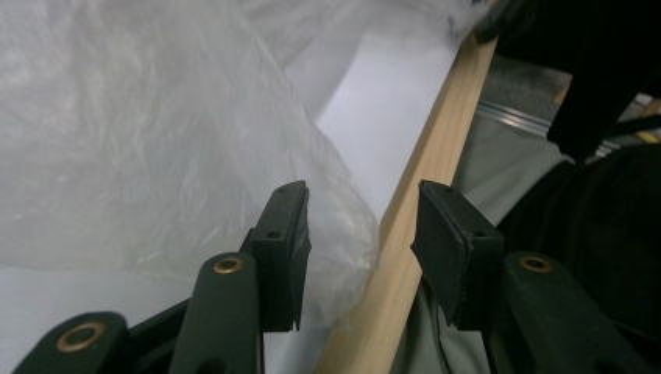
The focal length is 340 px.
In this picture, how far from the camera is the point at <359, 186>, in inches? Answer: About 6.8 in
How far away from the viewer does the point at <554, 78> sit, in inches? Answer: About 55.0 in
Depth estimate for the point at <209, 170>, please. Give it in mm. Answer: About 161 mm
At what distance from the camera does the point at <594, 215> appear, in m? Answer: About 0.246 m
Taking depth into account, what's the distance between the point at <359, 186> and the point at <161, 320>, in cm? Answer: About 12.1 cm
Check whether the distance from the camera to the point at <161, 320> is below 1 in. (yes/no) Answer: No
